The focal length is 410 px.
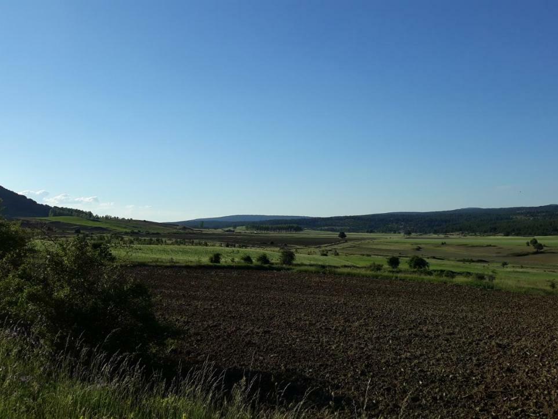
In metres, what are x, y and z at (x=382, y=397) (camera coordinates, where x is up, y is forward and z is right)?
(-4.90, 10.76, 2.69)

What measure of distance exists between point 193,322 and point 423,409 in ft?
38.6

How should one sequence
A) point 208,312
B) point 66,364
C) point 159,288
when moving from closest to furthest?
point 66,364 < point 208,312 < point 159,288

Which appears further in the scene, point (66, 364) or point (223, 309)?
point (223, 309)

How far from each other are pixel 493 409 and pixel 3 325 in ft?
39.3

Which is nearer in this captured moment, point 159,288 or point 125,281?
point 125,281

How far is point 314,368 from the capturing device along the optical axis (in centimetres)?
1282

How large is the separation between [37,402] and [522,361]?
15.5 metres

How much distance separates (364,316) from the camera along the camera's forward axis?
21735 millimetres

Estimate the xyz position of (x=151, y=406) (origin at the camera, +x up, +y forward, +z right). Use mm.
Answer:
(-2379, 4968, -1533)

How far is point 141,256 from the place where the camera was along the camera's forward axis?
52.3 m

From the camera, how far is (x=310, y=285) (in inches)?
1367

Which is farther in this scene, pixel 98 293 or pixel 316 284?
pixel 316 284

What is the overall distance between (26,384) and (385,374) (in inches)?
405

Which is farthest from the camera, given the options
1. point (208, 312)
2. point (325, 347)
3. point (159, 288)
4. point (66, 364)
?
point (159, 288)

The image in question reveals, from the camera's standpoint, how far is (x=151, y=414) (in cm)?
480

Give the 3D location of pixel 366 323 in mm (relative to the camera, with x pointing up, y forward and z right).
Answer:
(-5585, 20079, 4265)

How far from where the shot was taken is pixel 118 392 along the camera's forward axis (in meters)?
5.20

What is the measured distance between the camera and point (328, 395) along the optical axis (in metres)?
10.8

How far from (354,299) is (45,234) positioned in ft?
68.7

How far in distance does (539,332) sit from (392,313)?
695 cm

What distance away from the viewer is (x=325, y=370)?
12.6 meters

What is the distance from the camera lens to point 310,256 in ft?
220
